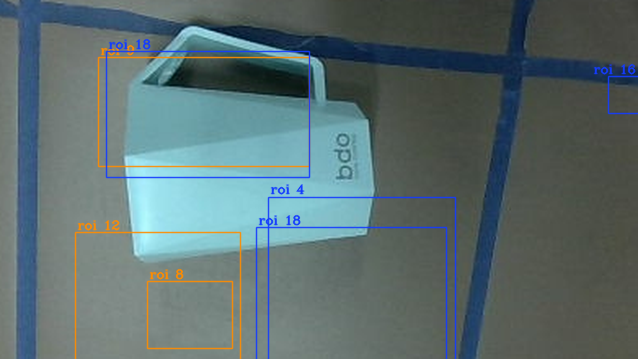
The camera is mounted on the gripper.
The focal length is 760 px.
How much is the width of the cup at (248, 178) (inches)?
4.2 inches.
